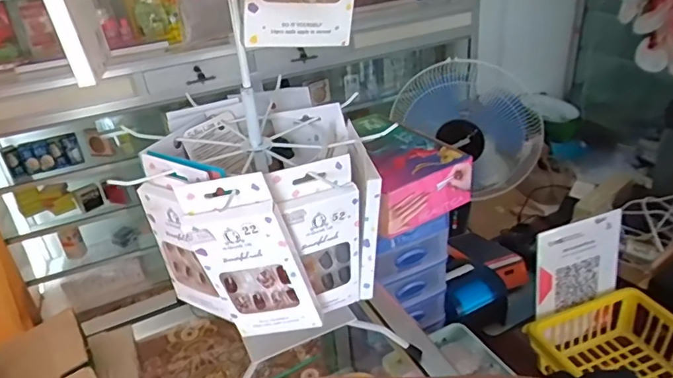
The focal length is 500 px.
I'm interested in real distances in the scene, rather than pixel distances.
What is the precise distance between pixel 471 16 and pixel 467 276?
152.3 centimetres

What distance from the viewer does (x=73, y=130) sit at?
169.9cm

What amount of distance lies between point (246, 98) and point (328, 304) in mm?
183

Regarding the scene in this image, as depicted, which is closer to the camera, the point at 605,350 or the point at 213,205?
the point at 213,205

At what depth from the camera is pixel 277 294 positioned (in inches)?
15.38

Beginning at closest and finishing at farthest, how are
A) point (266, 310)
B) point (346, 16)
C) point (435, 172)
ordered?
point (346, 16) < point (266, 310) < point (435, 172)

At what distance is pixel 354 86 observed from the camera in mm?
2068

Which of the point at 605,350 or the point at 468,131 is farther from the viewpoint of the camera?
the point at 468,131

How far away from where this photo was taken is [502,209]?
2.112 m

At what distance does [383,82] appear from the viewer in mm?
2243

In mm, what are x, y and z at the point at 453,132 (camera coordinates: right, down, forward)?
(317, -153, 1363)

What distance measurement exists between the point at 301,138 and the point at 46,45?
183.0 centimetres

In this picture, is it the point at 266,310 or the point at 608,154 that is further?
the point at 608,154

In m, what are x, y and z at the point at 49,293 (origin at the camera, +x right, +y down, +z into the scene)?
(-1.096, 0.400, 1.917)

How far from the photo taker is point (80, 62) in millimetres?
319

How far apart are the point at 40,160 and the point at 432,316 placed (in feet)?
4.869

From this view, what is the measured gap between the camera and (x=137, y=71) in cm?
160.8

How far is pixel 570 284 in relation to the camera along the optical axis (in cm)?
73.7

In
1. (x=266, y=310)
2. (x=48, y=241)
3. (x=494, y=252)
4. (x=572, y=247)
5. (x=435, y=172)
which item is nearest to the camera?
(x=266, y=310)

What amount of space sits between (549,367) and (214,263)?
0.551 metres

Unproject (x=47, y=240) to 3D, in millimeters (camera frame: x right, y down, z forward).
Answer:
(-1175, 208, 2040)

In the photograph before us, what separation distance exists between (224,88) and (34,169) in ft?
2.248

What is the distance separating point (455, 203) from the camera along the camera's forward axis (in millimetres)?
651
